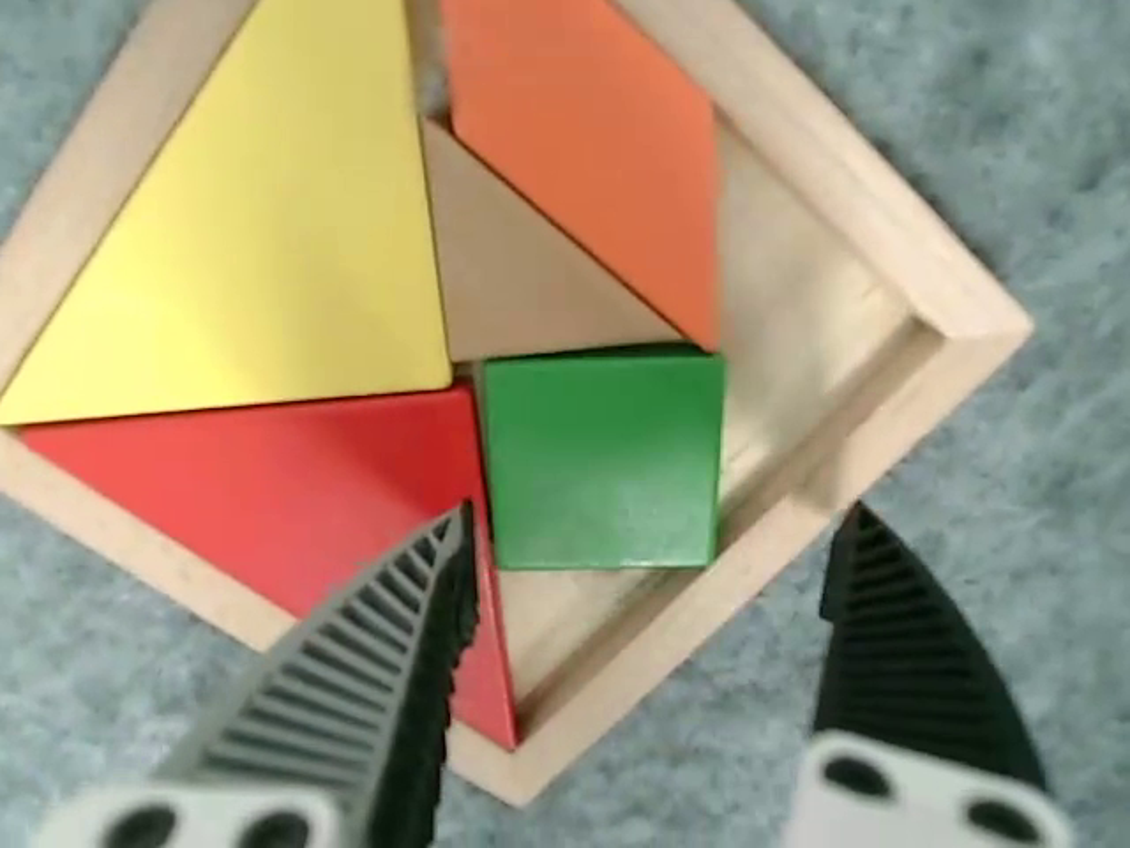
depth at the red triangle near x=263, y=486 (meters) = 0.126
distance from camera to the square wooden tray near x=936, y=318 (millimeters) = 118
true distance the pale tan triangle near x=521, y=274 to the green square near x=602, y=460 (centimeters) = 3.1
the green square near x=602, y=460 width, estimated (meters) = 0.036
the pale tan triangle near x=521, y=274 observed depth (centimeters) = 11.5
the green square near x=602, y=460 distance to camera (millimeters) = 123
